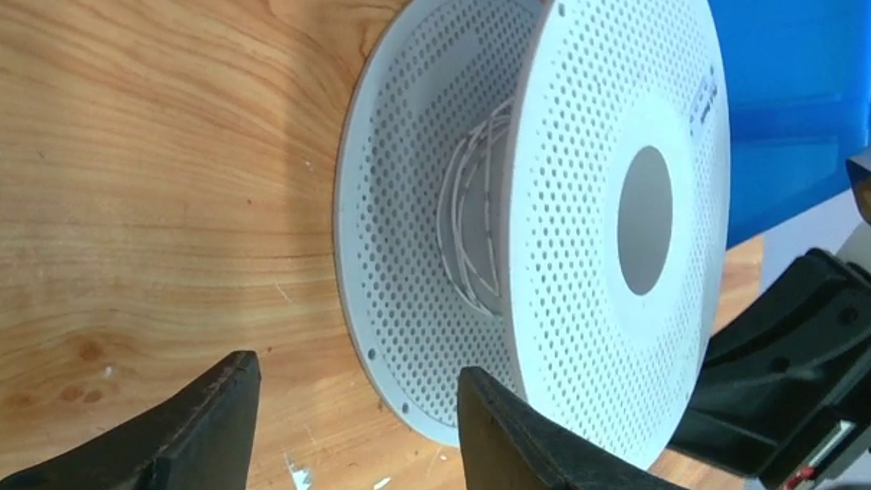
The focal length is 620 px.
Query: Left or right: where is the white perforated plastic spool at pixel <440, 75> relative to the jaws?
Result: right
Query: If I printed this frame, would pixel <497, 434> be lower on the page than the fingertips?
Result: yes
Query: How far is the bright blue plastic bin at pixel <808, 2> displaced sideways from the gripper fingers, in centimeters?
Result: right by 21.1
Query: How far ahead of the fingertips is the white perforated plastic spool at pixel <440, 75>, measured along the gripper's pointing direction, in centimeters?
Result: 13.4
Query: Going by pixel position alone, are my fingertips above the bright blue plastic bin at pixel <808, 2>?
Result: no
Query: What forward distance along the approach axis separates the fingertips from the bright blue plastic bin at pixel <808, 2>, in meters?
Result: 0.218
